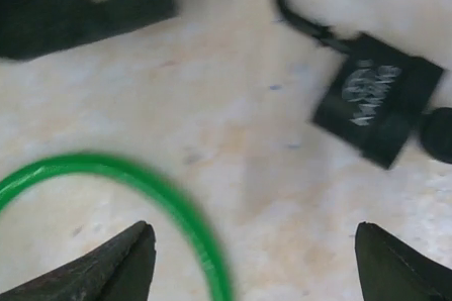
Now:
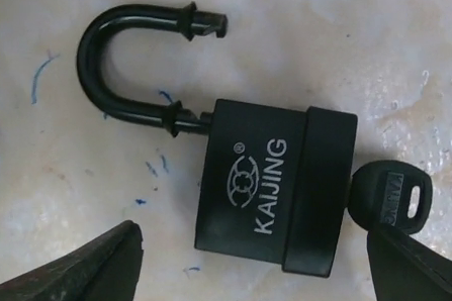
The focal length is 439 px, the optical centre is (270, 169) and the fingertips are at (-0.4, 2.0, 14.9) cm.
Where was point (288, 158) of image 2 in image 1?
[396, 80]
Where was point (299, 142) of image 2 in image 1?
[403, 76]
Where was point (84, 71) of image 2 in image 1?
out of view
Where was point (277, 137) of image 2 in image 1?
[394, 65]
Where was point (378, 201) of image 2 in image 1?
[443, 132]
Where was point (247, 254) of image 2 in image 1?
[339, 137]
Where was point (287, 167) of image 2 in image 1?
[393, 86]
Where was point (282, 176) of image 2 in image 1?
[389, 89]
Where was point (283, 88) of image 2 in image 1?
[403, 43]
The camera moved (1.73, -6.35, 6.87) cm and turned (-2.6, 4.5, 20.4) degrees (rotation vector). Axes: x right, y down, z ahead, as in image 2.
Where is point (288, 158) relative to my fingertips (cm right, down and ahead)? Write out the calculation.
Match in image 1: (396, 80)
Lens distortion: small
Without the rotation = (396, 80) rotated by (2.6, -4.5, -20.4) degrees = (319, 29)
Parallax in y = 29 - 158 = -129 px
Pixels from centre = 29 - 169 = -140 px
Depth = (focal length × move down - pixels from centre × move ahead) / parallax = (439 × (-6.35) - (-140) × 6.87) / (-129) = (-2787.65 - (-961.8)) / (-129) = -1825.85 / (-129) = 14.2 cm
Right of the camera = (x - centre x) × depth / focal length = (288 - 270) × 14.2 / 439 = 0.6 cm
Down from the camera = (y - centre y) × depth / focal length = (158 - 169) × 14.2 / 439 = -0.4 cm
Offset = (right, down, depth) - fingertips = (0.6, -0.4, 14.2) - (-0.4, 2.0, 14.9) = (1.0, -2.4, -0.7) cm
Between the fingers? no
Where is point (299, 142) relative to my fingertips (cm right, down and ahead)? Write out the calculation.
Match in image 1: (403, 76)
Lens distortion: small
Without the rotation = (403, 76) rotated by (2.6, -4.5, -20.4) degrees = (325, 23)
Parallax in y = 23 - 142 = -119 px
Pixels from centre = 23 - 169 = -146 px
Depth = (focal length × move down - pixels from centre × move ahead) / parallax = (439 × (-6.35) - (-146) × 6.87) / (-119) = (-2787.65 - (-1003.02)) / (-119) = -1784.63 / (-119) = 15.0 cm
Right of the camera = (x - centre x) × depth / focal length = (299 - 270) × 15.0 / 439 = 1.0 cm
Down from the camera = (y - centre y) × depth / focal length = (142 - 169) × 15.0 / 439 = -0.9 cm
Offset = (right, down, depth) - fingertips = (1.0, -0.9, 15.0) - (-0.4, 2.0, 14.9) = (1.4, -2.9, 0.1) cm
Between the fingers? no
